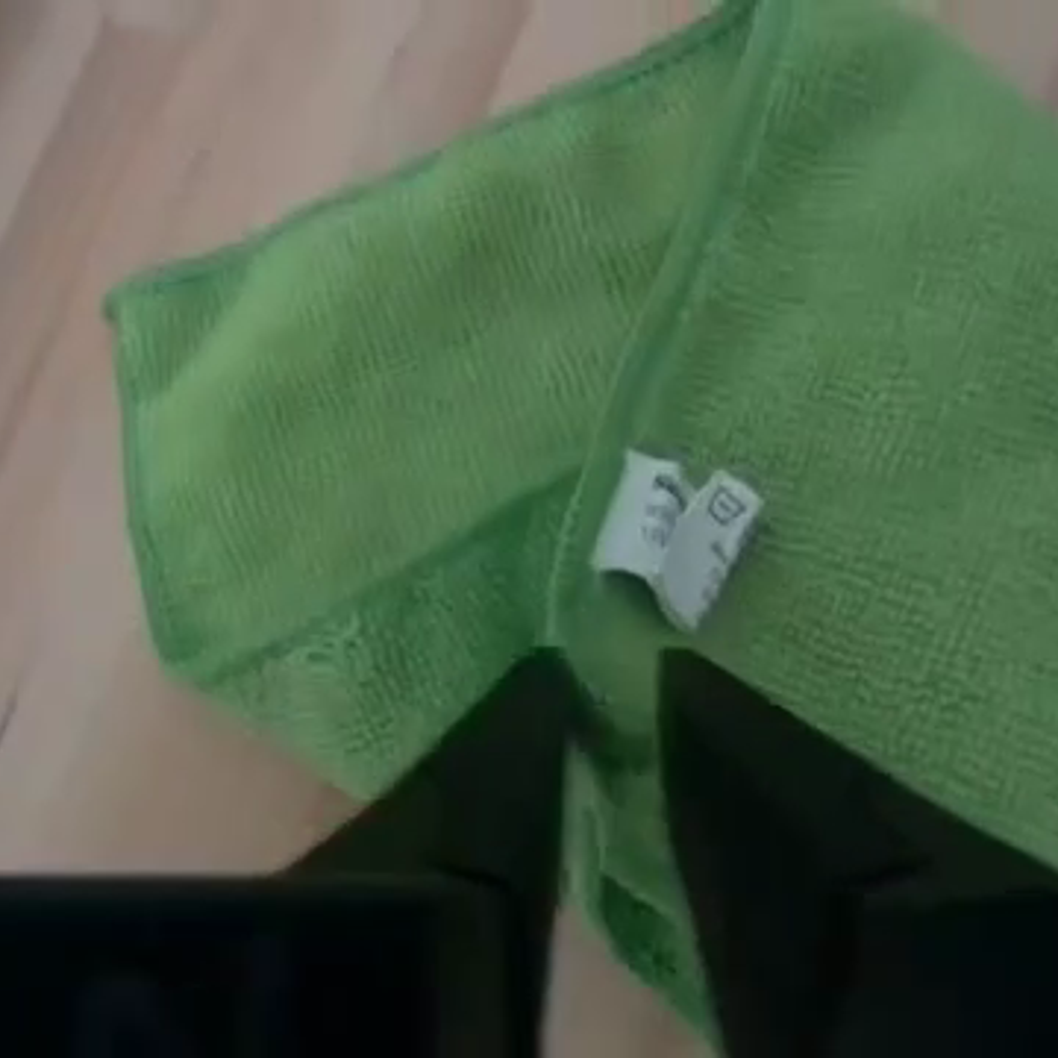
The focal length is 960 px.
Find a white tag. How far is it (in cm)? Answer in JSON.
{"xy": [648, 498], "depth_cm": 13.6}
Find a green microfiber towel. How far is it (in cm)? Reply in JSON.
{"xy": [780, 265], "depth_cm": 14.7}
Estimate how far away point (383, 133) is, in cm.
17.6
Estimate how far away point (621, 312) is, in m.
0.15
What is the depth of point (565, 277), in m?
0.15
